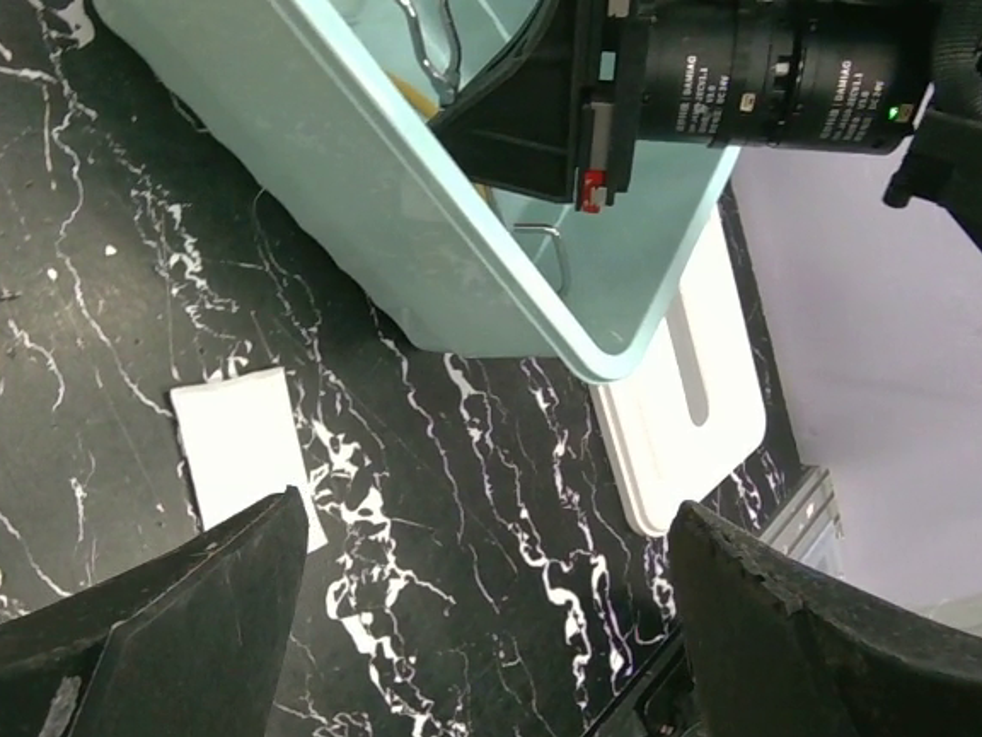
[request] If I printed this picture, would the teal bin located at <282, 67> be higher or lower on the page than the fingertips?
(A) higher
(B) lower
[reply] A
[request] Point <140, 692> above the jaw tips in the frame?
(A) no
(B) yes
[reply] A
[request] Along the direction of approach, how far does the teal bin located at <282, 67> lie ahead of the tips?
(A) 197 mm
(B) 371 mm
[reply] A
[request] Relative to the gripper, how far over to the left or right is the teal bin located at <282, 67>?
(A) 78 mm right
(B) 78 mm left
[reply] B
